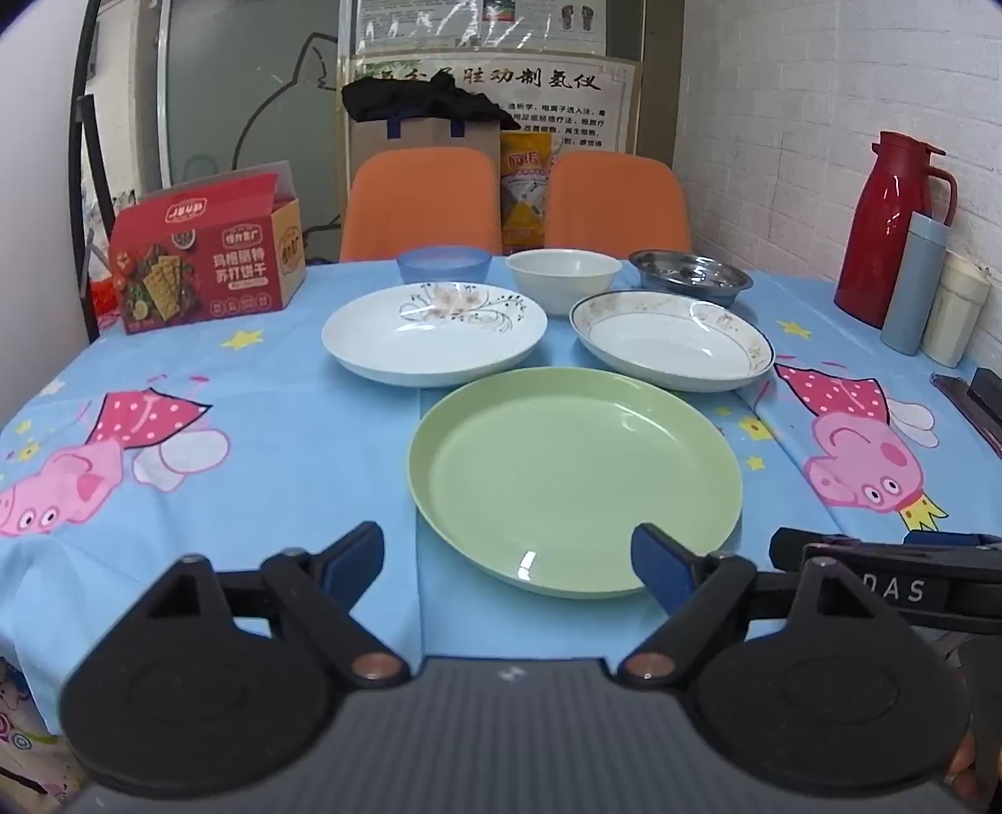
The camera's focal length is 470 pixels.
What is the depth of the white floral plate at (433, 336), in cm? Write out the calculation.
Real size ≈ 17.4 cm
Opposite edges: (321, 335), (543, 335)
Size in pixels = 543 − 321 = 222 px
Distance from the camera = focal length × real size ÷ size in pixels = 470 × 17.4 ÷ 222 = 36.8 cm
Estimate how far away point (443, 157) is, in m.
0.919
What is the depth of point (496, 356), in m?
0.367
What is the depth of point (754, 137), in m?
0.880
